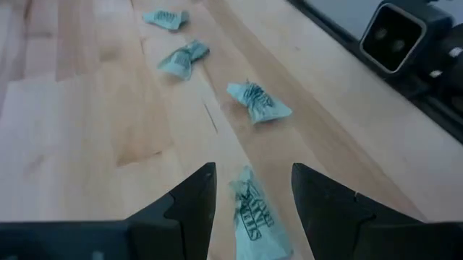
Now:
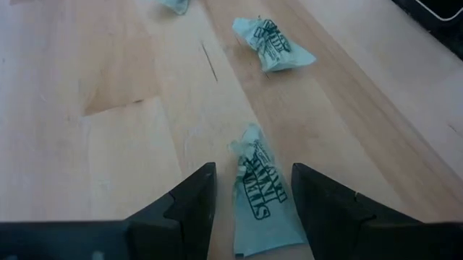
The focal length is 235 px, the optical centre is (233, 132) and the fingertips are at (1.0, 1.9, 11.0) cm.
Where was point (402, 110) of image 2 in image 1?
[364, 147]
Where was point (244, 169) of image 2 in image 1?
[240, 202]
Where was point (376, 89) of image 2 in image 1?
[343, 131]
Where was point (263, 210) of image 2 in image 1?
[256, 233]
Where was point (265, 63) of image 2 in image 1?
[253, 117]
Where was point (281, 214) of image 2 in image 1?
[270, 235]
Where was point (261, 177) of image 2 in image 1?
[253, 207]
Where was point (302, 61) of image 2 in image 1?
[281, 113]
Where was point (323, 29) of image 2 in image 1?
[299, 84]
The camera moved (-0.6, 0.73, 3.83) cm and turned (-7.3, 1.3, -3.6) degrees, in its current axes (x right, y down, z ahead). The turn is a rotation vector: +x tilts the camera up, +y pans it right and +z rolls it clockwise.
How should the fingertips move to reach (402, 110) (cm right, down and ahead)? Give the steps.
In image 1: (364, 147)
Lens distortion: small
Without the rotation = (364, 147) rotated by (7.3, -1.3, 3.6) degrees = (357, 125)
Disparity in x = 357 − 402 = -45 px
Pixels from centre = 357 − 233 = 124 px
Depth = (focal length × move right − pixels from centre × move ahead) ÷ disparity = (235 × (-0.6) − 124 × 3.83) ÷ (-45) = (-141 − 474.92) ÷ (-45) = -615.92 ÷ (-45) = 13.7 cm
Right of the camera = (x − centre x) × depth ÷ focal length = (402 − 233) × 13.7 ÷ 235 = 9.9 cm
Down from the camera = (y − centre y) × depth ÷ focal length = (110 − 132) × 13.7 ÷ 235 = -1.3 cm
From the fingertips = (right, down, depth) − fingertips = (9.9, -1.3, 13.7) − (1.0, 1.9, 11.0) = (8.9, -3.2, 2.7) cm
Would closing now pinch that exact spot? no
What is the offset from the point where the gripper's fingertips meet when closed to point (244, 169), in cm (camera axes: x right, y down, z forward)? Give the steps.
In image 1: (240, 202)
Lens distortion: small
Without the rotation = (240, 202) rotated by (7.3, -1.3, 3.6) degrees = (231, 171)
Disparity in x = 231 − 244 = -13 px
Pixels from centre = 231 − 233 = -2 px
Depth = (focal length × move right − pixels from centre × move ahead) ÷ disparity = (235 × (-0.6) − (-2) × 3.83) ÷ (-13) = (-141 − (-7.66)) ÷ (-13) = -133.34 ÷ (-13) = 10.3 cm
Right of the camera = (x − centre x) × depth ÷ focal length = (244 − 233) × 10.3 ÷ 235 = 0.5 cm
Down from the camera = (y − centre y) × depth ÷ focal length = (169 − 132) × 10.3 ÷ 235 = 1.6 cm
From the fingertips = (right, down, depth) − fingertips = (0.5, 1.6, 10.3) − (1.0, 1.9, 11.0) = (-0.5, -0.3, -0.7) cm
Would closing now pinch that exact spot? yes
